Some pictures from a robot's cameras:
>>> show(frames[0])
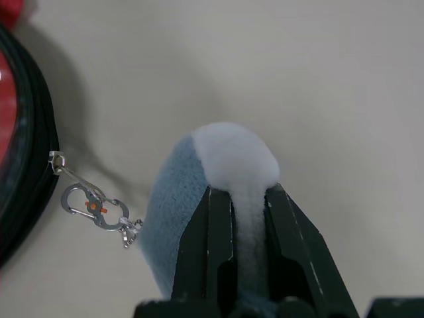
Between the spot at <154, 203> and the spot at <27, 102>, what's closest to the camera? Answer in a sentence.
Of the spot at <154, 203> and the spot at <27, 102>, the lower depth value goes to the spot at <154, 203>.
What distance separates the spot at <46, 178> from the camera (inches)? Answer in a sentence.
In camera coordinates, the spot at <46, 178> has a depth of 5.3 inches.
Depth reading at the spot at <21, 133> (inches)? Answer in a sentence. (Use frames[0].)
From the lens, the spot at <21, 133> is about 5.1 inches away.
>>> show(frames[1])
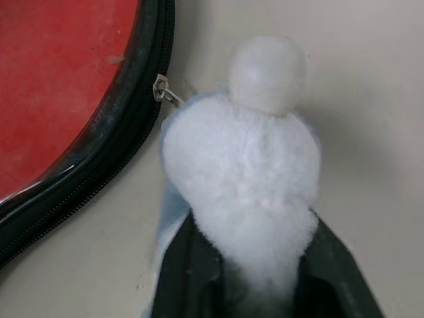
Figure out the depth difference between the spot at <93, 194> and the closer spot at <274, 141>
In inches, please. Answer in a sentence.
From the viewpoint, the spot at <93, 194> is farther than the spot at <274, 141> by approximately 3.2 inches.
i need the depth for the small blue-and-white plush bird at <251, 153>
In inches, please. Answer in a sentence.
The camera sees the small blue-and-white plush bird at <251, 153> at a depth of 2.6 inches.
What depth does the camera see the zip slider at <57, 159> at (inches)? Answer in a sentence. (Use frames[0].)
Looking through the camera, the zip slider at <57, 159> is about 5.5 inches away.
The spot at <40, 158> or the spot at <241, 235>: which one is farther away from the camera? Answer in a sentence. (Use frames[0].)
Seen from the camera, of the spot at <40, 158> and the spot at <241, 235> the further one is the spot at <40, 158>.
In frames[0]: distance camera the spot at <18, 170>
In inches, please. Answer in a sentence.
Looking through the camera, the spot at <18, 170> is about 4.9 inches away.
